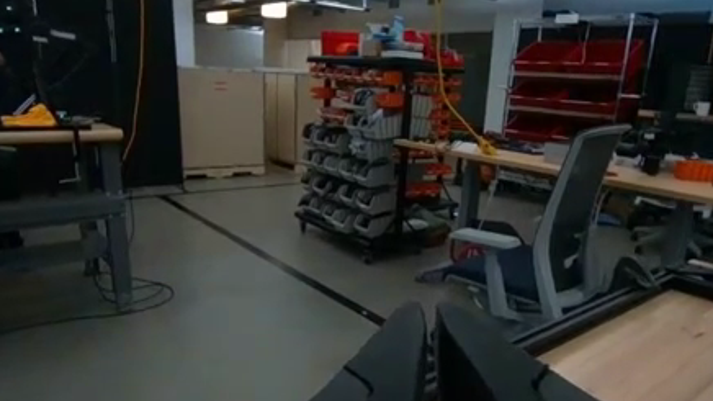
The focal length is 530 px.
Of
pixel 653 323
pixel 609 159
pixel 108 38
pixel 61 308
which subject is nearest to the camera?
pixel 653 323

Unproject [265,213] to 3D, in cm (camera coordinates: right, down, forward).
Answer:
(-68.2, 10.6, 407.6)

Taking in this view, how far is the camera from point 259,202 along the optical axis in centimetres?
440.4

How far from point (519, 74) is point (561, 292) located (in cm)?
304.2

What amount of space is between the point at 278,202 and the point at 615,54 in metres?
2.791

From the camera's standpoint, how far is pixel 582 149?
163.9 centimetres

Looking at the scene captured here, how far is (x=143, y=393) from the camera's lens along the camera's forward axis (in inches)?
71.13

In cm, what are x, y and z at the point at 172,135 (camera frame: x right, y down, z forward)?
(-154.0, -54.2, 460.4)

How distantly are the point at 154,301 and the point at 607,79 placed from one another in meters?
3.306

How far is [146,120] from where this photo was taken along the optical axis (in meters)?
4.454

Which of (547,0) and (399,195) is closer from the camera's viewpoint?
(399,195)

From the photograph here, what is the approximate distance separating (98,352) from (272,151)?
356.8 cm

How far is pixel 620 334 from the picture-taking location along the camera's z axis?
21.85 inches

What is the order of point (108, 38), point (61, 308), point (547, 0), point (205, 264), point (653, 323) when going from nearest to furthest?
point (653, 323), point (61, 308), point (205, 264), point (108, 38), point (547, 0)

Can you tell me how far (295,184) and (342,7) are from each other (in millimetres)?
1751

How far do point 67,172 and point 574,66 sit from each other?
3.425 m

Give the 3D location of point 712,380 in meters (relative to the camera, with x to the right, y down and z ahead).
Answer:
(0.335, 0.169, 0.464)

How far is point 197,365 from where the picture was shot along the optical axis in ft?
6.507

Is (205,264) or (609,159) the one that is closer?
(609,159)

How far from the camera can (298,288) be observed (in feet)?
8.895

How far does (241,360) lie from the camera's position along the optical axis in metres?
2.023

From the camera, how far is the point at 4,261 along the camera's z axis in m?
2.443

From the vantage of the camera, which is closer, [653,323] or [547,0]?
[653,323]
